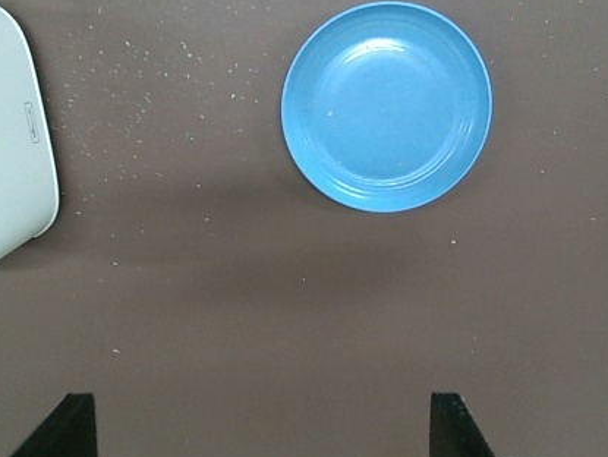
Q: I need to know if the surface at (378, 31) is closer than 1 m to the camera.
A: yes
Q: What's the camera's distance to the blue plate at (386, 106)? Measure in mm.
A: around 543 mm
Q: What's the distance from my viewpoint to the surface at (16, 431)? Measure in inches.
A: around 25.8 in
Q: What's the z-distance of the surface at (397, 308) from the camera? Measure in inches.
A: around 24.2 in
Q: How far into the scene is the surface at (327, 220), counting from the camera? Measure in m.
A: around 0.584 m
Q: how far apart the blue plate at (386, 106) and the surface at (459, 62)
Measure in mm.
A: around 79 mm
